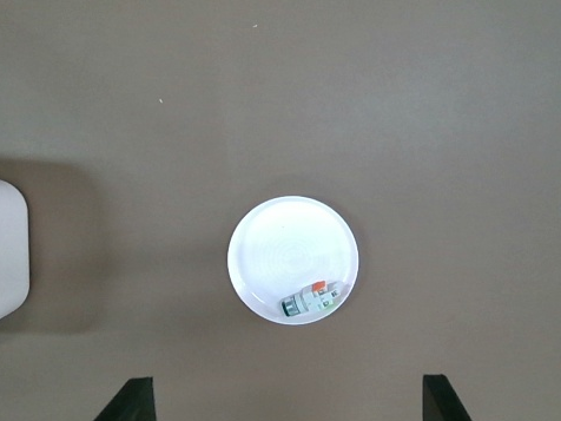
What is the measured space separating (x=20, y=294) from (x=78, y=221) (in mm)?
127

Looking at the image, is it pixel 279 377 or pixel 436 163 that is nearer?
pixel 436 163

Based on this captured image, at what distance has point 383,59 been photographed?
0.621 m

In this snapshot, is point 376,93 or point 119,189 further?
point 119,189

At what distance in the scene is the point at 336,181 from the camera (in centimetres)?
64.4

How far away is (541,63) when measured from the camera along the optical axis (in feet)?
1.963

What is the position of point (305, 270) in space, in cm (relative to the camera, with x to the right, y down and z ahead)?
(3.7, 8.7, 65.8)

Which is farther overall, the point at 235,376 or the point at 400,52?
the point at 235,376

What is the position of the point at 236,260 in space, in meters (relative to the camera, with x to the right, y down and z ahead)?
(-0.062, 0.071, 0.658)

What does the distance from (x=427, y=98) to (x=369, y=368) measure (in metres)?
0.399

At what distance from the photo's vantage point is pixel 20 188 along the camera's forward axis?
2.270 feet

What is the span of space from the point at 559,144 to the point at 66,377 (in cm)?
80.2

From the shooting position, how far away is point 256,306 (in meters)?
0.659

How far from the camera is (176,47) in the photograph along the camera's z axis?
0.649m

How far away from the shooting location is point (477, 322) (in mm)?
642

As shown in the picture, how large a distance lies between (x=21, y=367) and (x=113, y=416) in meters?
0.711

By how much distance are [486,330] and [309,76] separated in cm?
44.7

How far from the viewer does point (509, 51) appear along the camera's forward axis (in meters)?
0.602

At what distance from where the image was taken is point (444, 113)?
0.619m

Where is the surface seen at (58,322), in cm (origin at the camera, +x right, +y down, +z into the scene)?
(-33.2, 16.8, 70.7)

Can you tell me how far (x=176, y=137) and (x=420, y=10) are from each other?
0.380 m
